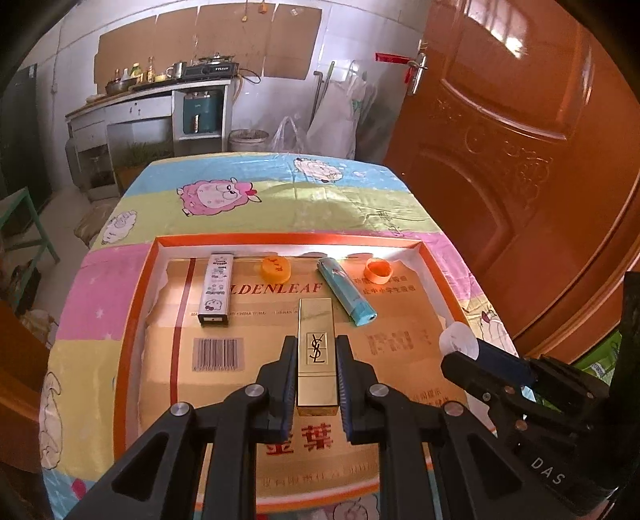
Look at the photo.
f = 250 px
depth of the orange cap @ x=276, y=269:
0.23 meters
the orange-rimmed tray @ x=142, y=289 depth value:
0.17 meters
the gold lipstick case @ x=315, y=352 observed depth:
0.11 meters
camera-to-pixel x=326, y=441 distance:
0.15 meters
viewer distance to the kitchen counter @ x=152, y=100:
0.86 meters
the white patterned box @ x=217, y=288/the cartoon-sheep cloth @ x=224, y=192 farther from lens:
the cartoon-sheep cloth
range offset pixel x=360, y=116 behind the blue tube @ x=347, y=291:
1.00 meters
